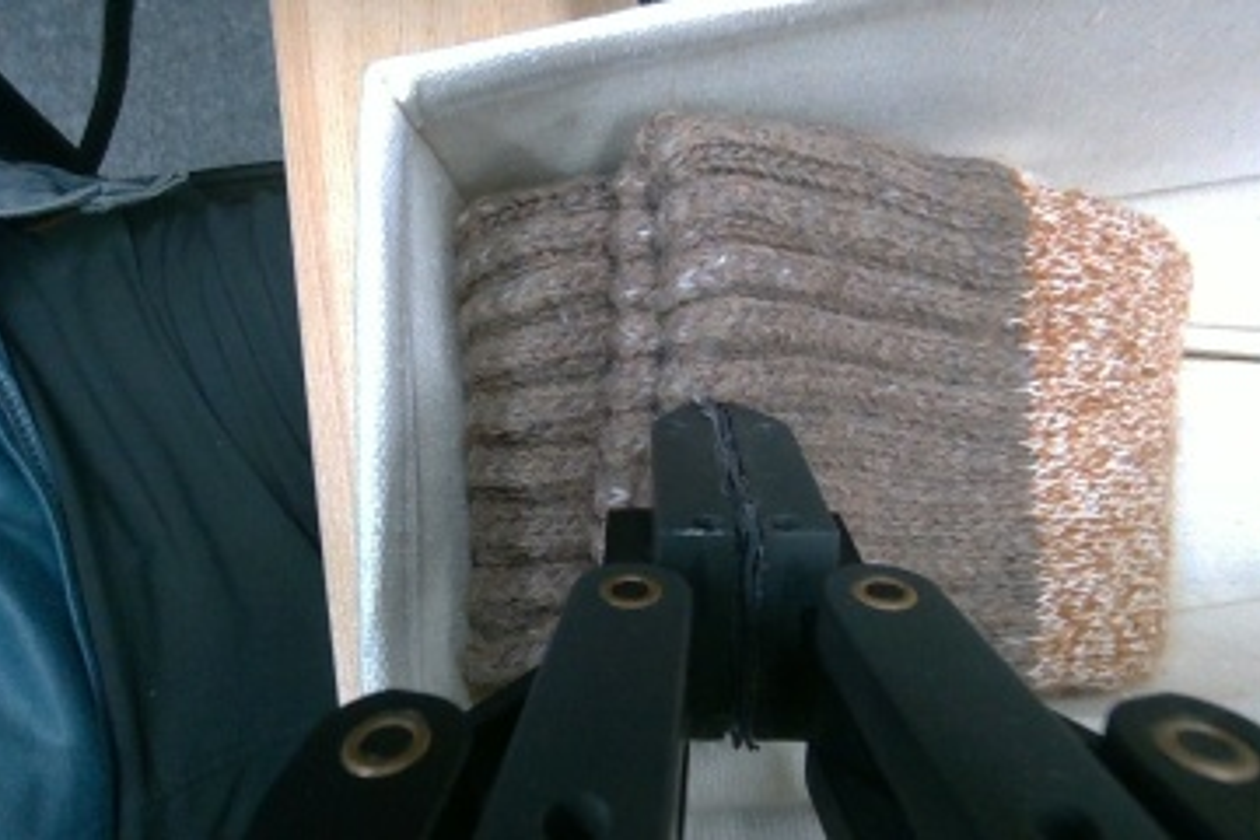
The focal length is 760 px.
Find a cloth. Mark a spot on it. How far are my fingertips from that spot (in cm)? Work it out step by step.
Where the fingertips would meet: at (709, 463), depth: about 11.2 cm
Cloth: at (834, 278), depth: about 11.9 cm
Forward = object depth - fingertip depth = 11.9 - 11.2 = 0.7 cm
Right of the fingertips: about 2.0 cm
Down from the fingertips: about -2.9 cm
Total distance = sqrt(forward^2 + right^2 + down^2) = sqrt(0.7^2 + 2.0^2 + (-2.9)^2) = 3.6 cm
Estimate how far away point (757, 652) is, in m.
0.075
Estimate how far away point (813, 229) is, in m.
0.118
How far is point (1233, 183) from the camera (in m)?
0.178
